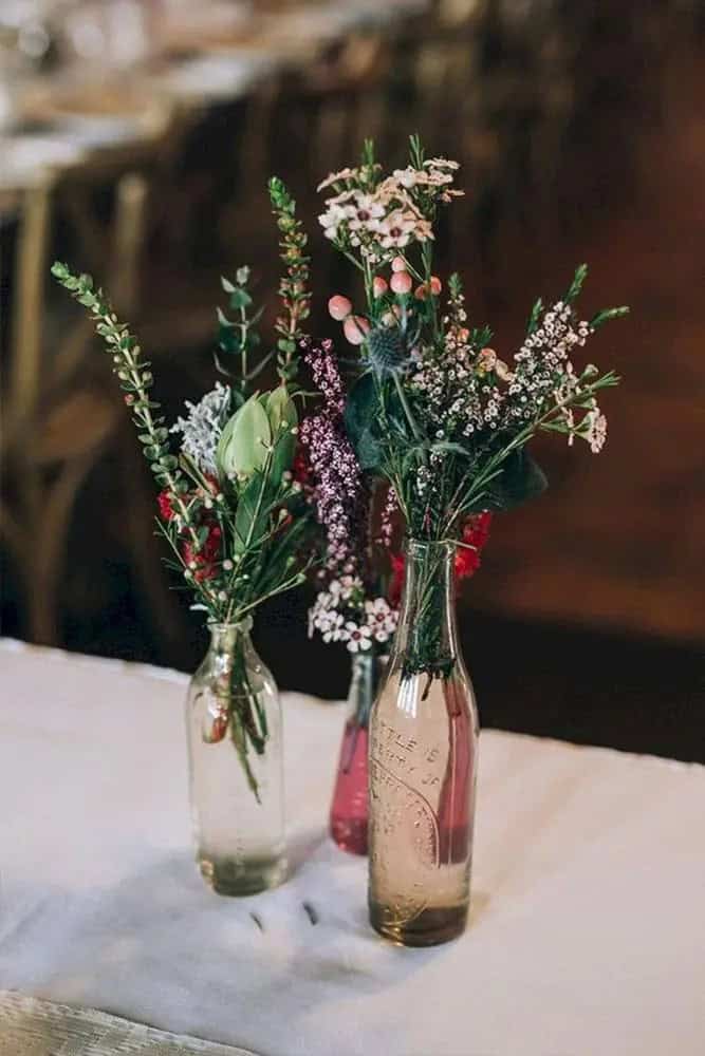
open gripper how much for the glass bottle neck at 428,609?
about 3.1 cm
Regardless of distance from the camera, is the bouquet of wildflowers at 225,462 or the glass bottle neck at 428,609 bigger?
the bouquet of wildflowers
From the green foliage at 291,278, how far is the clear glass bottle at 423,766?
about 30.4 cm
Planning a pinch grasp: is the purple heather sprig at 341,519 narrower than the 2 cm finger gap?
no
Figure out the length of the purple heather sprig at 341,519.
about 18.8 cm
